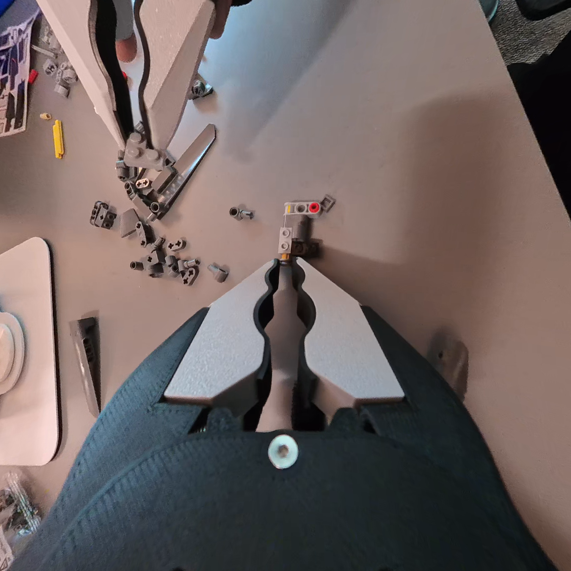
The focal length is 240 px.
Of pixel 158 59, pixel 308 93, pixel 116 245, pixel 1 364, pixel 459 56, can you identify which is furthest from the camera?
pixel 1 364

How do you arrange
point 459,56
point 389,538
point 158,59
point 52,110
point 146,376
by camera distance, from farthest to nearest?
point 52,110, point 459,56, point 158,59, point 146,376, point 389,538

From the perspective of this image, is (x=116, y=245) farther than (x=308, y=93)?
Yes

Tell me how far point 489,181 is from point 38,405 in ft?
1.307

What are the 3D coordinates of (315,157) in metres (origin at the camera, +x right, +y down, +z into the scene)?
(0.019, -0.083, 0.155)

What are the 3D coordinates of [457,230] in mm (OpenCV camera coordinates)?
(89, -29, 124)

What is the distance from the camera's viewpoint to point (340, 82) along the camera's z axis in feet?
0.499

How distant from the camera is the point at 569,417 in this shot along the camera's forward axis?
4.09 inches

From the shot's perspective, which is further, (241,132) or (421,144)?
(241,132)

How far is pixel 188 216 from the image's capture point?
0.619ft

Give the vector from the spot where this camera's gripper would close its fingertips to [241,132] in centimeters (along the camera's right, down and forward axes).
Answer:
(-3.2, -9.7, 2.5)

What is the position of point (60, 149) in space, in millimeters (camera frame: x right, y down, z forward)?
(-237, -144, 252)

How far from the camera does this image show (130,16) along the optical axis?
11.9cm

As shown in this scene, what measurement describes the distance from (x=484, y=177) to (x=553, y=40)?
1.154 m

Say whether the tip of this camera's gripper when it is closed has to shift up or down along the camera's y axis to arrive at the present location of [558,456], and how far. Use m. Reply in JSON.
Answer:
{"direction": "down", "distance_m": 0.090}

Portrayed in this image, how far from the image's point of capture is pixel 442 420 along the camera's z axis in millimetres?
58

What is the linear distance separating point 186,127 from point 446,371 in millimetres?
244

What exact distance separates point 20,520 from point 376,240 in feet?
1.265

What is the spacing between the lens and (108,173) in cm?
22.7

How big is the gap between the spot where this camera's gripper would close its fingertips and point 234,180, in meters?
0.076

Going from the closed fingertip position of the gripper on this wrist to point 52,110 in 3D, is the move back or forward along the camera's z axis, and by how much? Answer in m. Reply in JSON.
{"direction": "forward", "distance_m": 0.118}

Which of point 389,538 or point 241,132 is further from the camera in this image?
point 241,132

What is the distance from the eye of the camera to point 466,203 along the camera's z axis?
0.123m

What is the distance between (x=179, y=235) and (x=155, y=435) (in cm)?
16.4

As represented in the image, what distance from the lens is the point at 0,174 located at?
301 mm

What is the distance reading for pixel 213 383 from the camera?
0.218 feet

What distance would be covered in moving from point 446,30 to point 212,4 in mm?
130
